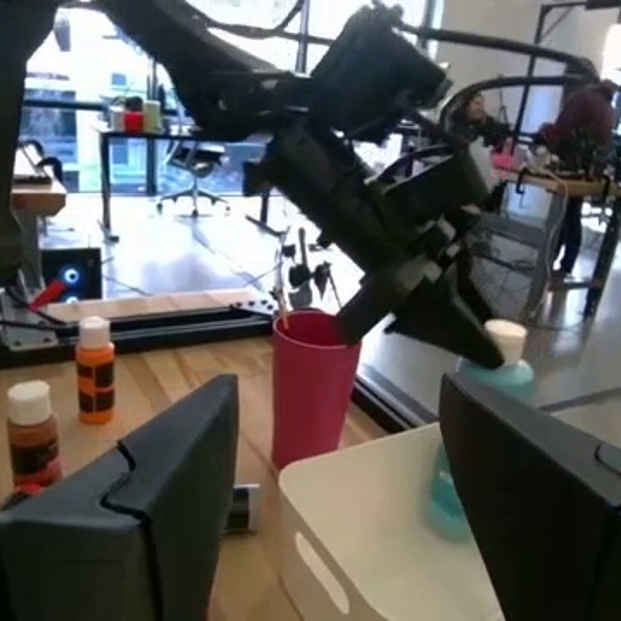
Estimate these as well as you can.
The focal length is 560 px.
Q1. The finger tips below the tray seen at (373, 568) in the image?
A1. No.

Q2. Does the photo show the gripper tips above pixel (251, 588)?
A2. Yes.

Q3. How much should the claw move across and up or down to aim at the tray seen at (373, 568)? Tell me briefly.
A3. Shift 1.7 inches to the right and 10.2 inches down.

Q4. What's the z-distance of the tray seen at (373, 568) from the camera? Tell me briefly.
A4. I'd say 15.6 inches.

